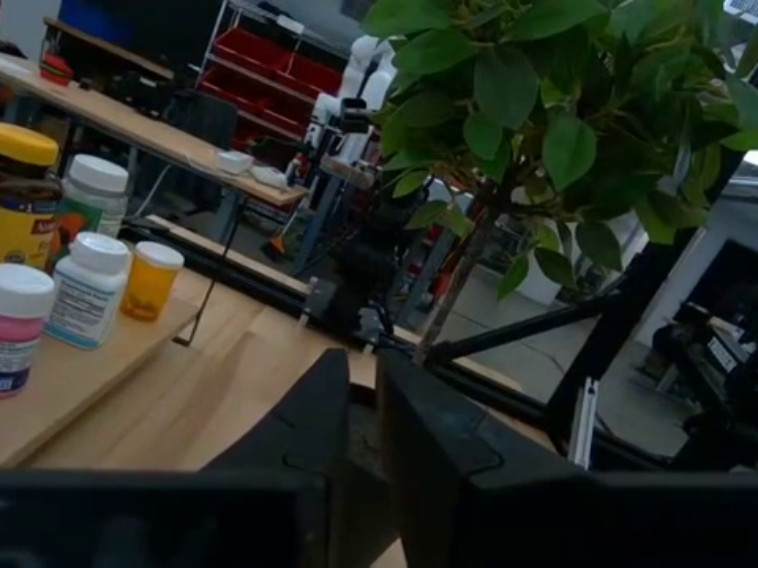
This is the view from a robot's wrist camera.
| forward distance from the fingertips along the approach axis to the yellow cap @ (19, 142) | 0.29 metres |
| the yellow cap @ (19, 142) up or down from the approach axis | up |
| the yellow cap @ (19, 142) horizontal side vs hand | left |
